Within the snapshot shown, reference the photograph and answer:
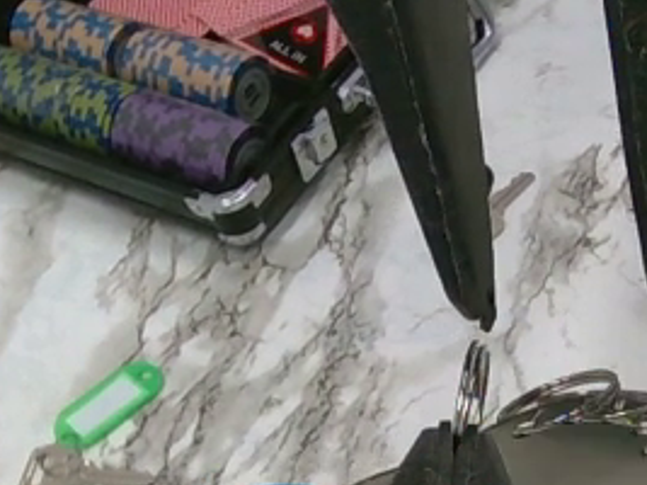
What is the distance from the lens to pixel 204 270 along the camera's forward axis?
45.9 centimetres

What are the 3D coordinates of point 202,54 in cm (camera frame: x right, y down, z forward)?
(-5.7, -9.0, 49.2)

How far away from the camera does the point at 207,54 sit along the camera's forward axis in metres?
0.491

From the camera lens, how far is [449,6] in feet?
0.511

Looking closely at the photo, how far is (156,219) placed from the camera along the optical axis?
48.8 centimetres

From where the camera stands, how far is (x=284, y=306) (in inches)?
17.11

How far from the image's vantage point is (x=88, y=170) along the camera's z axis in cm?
48.0

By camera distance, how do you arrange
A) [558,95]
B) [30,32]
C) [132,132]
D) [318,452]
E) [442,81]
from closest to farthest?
[442,81]
[318,452]
[132,132]
[558,95]
[30,32]

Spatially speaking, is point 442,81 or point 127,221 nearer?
point 442,81

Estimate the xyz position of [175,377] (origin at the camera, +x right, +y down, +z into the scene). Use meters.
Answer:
(-0.062, 0.058, 0.419)

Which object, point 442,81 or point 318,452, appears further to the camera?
point 318,452

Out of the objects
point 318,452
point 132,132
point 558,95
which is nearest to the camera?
point 318,452

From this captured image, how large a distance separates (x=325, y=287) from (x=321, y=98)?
3.64 inches

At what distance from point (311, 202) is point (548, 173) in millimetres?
117

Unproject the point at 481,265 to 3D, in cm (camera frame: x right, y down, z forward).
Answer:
(2.4, 0.4, 14.6)

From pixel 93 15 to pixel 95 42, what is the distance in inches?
0.77

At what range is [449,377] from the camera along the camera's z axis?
39.1 cm

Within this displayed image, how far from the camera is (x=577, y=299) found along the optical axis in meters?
0.405

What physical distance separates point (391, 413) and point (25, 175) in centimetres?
25.0

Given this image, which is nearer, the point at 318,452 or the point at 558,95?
the point at 318,452

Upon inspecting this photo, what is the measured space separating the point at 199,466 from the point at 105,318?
9.7 cm

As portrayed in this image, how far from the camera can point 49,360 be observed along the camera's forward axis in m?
0.439

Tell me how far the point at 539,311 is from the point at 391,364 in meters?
0.069
